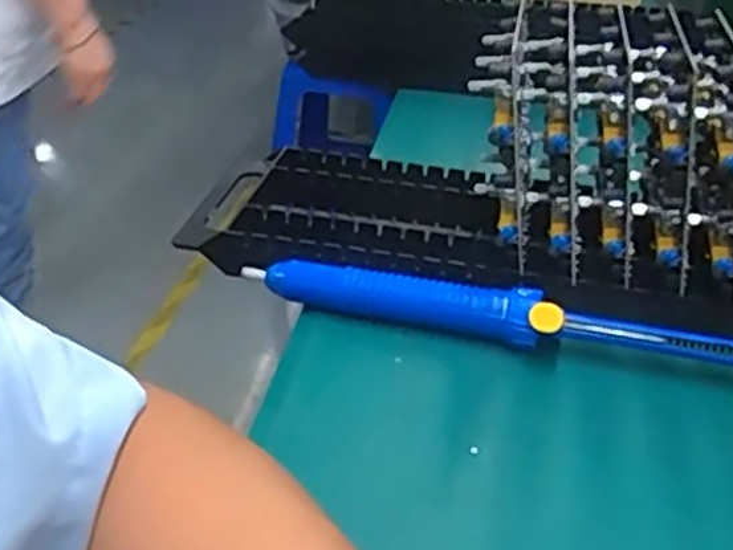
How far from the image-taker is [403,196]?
60.2cm

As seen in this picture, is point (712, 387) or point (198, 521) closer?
point (198, 521)

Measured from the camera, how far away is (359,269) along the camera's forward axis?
20.33 inches

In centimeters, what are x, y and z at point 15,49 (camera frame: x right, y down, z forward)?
(-41.0, -26.4, 100.1)

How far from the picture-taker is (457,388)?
0.480 m

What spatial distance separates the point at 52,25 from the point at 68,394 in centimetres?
83.4

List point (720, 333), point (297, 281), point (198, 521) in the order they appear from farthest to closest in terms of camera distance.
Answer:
point (297, 281) → point (720, 333) → point (198, 521)

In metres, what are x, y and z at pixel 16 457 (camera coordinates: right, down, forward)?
(-0.115, 0.060, 0.290)

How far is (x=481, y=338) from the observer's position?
0.504 metres

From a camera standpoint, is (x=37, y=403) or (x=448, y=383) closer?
(x=37, y=403)

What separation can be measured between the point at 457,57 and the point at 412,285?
1.067ft

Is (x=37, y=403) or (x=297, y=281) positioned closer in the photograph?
(x=37, y=403)

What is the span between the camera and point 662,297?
0.497 metres

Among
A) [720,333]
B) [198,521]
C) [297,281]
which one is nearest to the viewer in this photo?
[198,521]

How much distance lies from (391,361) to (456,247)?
8.9cm

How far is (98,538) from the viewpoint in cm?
31.2

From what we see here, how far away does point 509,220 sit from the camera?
0.516m

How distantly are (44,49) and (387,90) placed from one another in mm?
839

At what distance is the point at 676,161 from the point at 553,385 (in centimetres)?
13.9

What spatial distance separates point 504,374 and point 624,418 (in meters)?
0.067

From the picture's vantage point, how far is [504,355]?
0.496 m

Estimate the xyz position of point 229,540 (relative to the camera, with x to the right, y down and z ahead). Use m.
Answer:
(-0.045, 0.086, 0.292)

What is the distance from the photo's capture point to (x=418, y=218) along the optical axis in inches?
22.92
